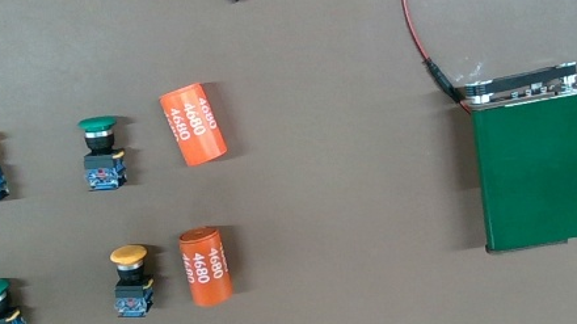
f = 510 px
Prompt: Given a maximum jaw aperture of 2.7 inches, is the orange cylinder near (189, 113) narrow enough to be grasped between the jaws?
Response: Yes.

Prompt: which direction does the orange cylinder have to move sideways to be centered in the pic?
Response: Right.

